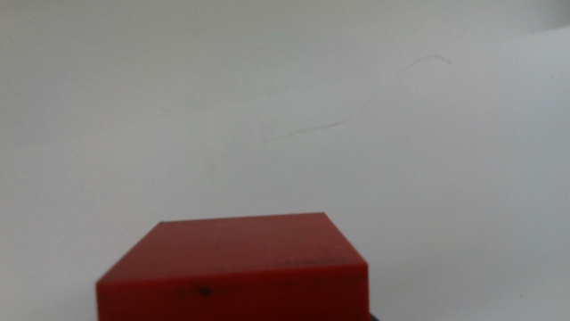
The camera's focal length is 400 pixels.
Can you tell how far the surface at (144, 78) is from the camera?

19.6 centimetres

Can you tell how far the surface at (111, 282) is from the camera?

10.5 centimetres

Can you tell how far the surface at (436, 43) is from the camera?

20.3 centimetres

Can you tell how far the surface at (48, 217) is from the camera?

18.9 centimetres

